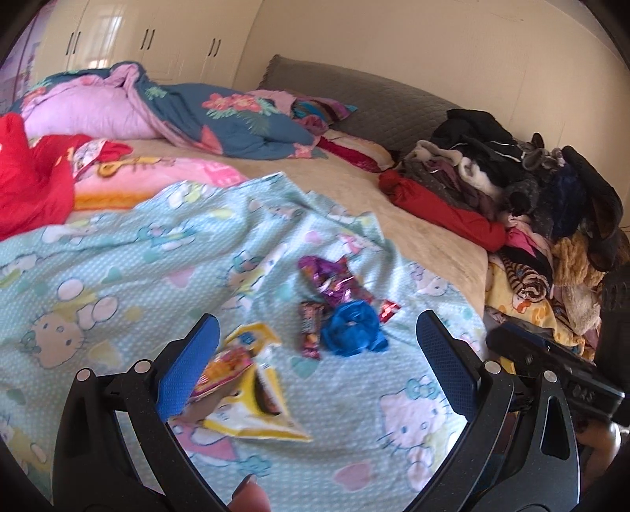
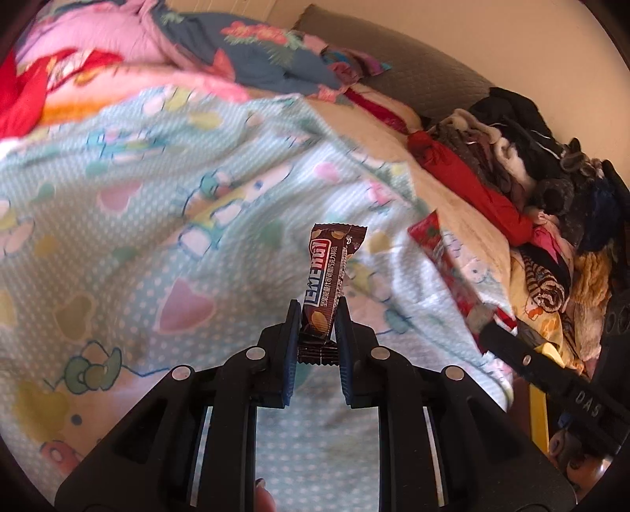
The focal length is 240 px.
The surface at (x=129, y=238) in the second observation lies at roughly 123 mm from the camera.
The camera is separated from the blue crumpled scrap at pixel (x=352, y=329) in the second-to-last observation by 233 mm.
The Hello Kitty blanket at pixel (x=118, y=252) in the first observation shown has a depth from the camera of 217 mm.
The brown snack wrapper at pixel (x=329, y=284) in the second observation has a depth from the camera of 115 mm.
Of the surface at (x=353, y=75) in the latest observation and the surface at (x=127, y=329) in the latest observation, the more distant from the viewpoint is the surface at (x=353, y=75) in the latest observation.
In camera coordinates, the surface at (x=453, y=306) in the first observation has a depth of 334 mm.
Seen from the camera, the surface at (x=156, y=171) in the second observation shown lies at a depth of 165 mm.
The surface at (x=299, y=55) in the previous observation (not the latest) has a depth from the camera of 1736 mm.
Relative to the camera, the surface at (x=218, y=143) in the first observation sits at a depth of 660 mm.
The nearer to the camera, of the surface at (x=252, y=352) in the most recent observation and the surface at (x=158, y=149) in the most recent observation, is the surface at (x=252, y=352) in the most recent observation.
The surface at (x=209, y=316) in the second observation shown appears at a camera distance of 119 mm.
